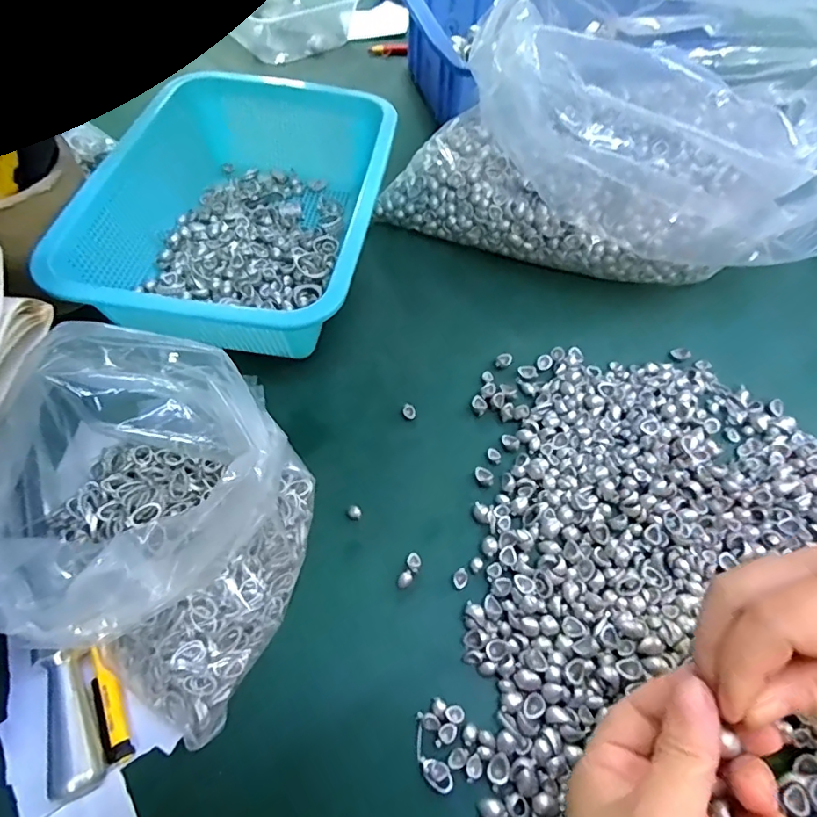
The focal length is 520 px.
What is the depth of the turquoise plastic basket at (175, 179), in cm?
40.6
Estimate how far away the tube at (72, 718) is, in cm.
24.0
